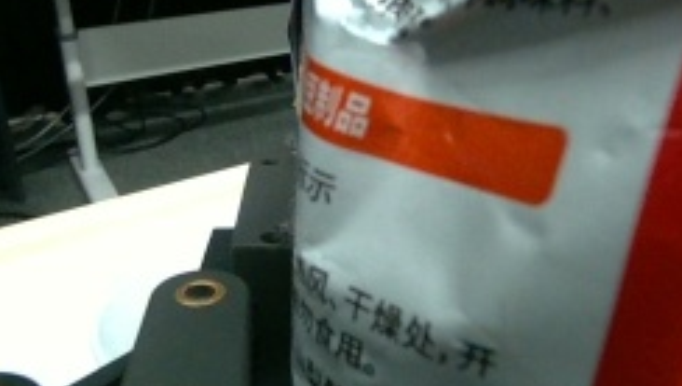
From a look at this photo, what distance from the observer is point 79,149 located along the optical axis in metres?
1.533

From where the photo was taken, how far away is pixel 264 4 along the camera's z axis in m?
1.870

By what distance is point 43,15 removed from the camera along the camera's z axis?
57.44 inches

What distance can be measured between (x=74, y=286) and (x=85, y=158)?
137.8 cm

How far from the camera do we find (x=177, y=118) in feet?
6.178

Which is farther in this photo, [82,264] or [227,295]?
[82,264]

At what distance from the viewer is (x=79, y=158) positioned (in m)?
1.564

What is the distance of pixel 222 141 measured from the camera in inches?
70.92

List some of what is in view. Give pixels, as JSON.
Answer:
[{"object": "pouch", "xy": [568, 172]}]

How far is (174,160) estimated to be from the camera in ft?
5.565

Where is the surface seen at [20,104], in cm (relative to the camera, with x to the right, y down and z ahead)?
(-93.0, -25.6, 171.5)

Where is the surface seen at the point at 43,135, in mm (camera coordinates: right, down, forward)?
(-840, -162, 1674)

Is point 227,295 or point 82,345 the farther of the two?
point 82,345

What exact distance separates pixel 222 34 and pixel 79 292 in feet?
4.741

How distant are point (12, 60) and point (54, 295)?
1538 millimetres

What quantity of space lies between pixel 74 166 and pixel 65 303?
146.7 cm

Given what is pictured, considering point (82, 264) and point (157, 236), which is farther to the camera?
point (157, 236)

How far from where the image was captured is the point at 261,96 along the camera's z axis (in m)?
2.051
